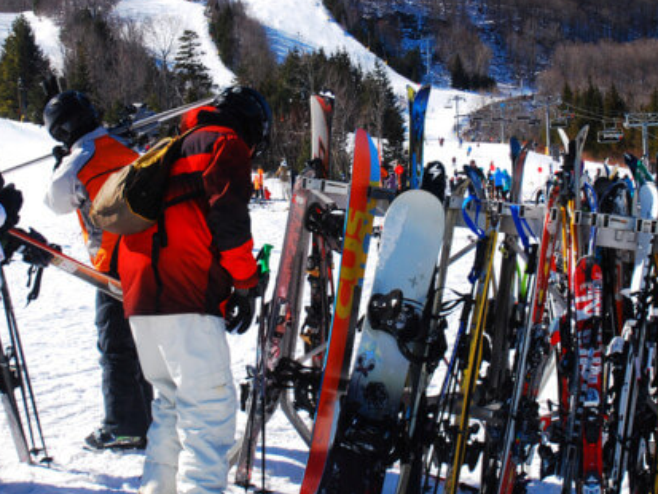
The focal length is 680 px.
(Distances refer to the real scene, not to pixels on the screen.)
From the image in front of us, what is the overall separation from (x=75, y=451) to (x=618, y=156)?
174 feet

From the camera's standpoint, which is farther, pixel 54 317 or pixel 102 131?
pixel 54 317

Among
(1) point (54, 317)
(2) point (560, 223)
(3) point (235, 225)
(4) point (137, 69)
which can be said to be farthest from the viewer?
(4) point (137, 69)

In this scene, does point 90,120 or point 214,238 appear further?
point 90,120

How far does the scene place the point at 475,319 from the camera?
117 inches

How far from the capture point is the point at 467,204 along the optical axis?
3.04 metres

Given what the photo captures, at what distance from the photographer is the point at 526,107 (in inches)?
2934

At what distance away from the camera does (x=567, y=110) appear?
2426 inches

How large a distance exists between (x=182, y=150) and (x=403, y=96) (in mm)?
71481

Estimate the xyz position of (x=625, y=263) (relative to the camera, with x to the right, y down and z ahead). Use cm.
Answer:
(154, 8, 363)

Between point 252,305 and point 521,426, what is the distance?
4.11ft

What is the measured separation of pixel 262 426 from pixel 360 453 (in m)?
0.71

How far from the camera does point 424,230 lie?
9.58ft

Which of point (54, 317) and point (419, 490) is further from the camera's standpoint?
point (54, 317)

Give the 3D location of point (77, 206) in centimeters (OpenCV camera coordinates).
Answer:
(-127, -21, 336)

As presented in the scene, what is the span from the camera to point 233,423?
2.82 metres

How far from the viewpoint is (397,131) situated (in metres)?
47.5

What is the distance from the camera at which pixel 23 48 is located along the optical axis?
154 ft

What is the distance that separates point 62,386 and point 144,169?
107 inches

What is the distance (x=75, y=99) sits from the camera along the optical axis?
3411 mm

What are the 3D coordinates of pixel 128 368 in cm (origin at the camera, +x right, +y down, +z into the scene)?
(-107, 65, 360)

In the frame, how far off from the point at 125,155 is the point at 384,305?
5.14 feet

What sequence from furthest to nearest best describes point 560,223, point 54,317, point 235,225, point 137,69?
point 137,69
point 54,317
point 560,223
point 235,225
